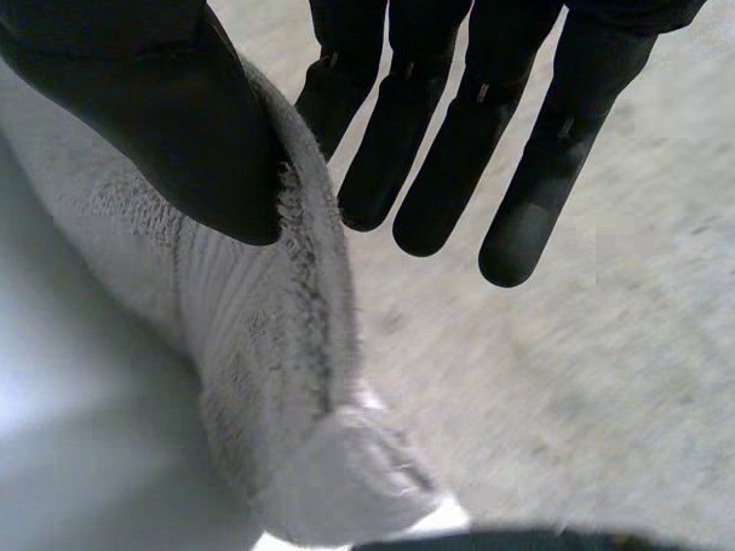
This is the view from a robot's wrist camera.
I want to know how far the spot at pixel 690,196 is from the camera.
469 millimeters

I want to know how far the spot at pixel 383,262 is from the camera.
549 millimeters

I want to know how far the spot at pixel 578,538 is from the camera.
198 millimeters

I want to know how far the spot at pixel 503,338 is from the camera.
511 millimeters

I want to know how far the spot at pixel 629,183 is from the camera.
484 millimeters

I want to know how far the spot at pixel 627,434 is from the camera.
476 millimeters

